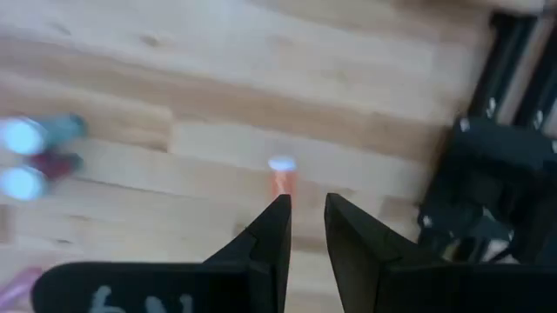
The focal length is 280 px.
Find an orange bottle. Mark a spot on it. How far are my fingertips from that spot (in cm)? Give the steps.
Where the fingertips would meet: at (308, 206), depth ≈ 10.9 cm
Orange bottle: at (282, 181), depth ≈ 30.4 cm
Ahead = object depth - fingertip depth = 30.4 - 10.9 = 19.5 cm
Right of the fingertips ≈ -0.9 cm
Down from the fingertips ≈ 0.6 cm
Total distance = √(ahead² + right² + down²) = √(19.5² + (-0.9)² + 0.6²) = 19.5 cm
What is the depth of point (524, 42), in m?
0.271
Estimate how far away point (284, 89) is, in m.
0.279
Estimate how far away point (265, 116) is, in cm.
28.4
